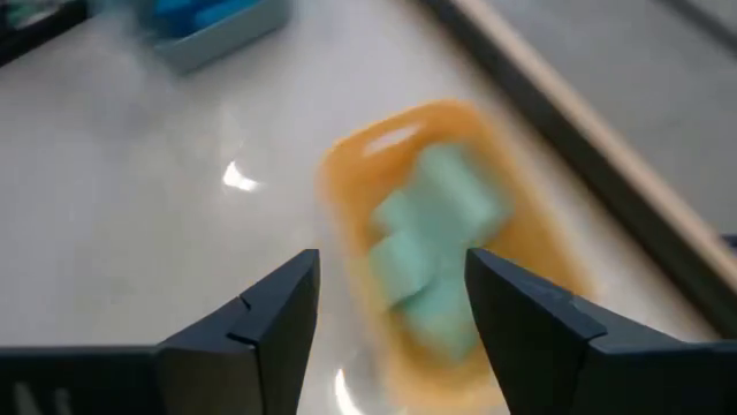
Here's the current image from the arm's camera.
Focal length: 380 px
**How close are the fingertips to the yellow bin at (346, 173), distance-wise? (in centimetres) Just the number.**
11.6

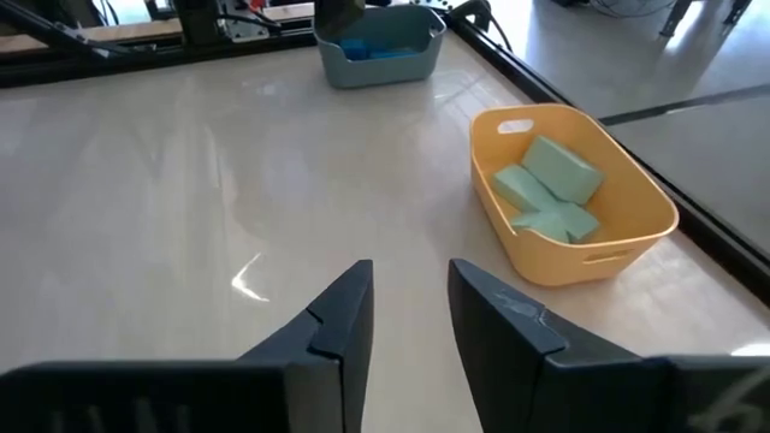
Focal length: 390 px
**How close are the fingertips to the yellow-orange bin at (563, 262), distance-wise? (in centimetres) Just the number.**
17.2

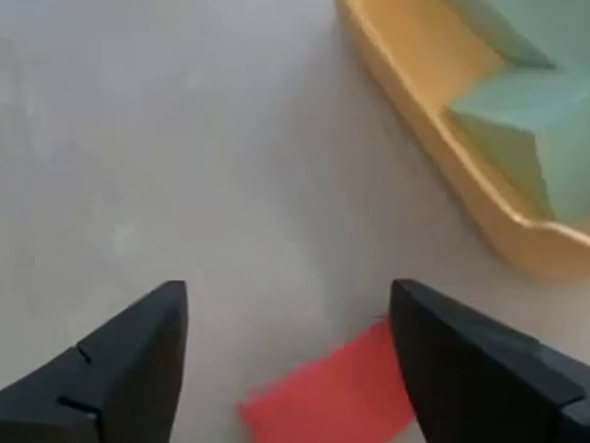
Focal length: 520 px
**How close are the fingertips to the red block, distance-wise? (in centimetres) Just the number.**
5.1

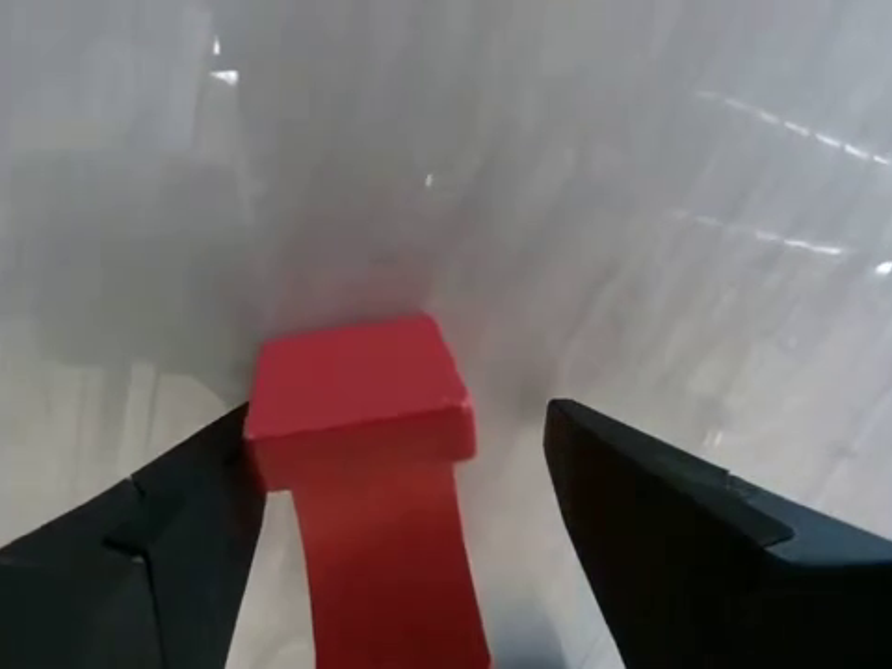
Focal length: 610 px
**How close are the fingertips to the red block at (359, 394), distance-wise? (in centimetres) Just the number.**
3.2

